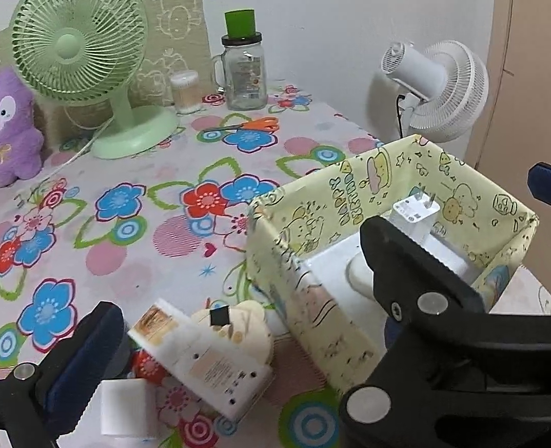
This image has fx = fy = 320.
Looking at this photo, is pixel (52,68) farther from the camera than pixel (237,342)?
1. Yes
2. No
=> 1
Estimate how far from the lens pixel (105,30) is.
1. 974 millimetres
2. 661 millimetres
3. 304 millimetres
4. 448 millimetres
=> 3
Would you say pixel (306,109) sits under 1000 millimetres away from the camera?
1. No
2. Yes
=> 2
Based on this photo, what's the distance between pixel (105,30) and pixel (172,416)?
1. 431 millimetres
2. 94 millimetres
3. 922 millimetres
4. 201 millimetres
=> 1
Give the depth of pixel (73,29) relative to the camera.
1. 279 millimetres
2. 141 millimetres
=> 1
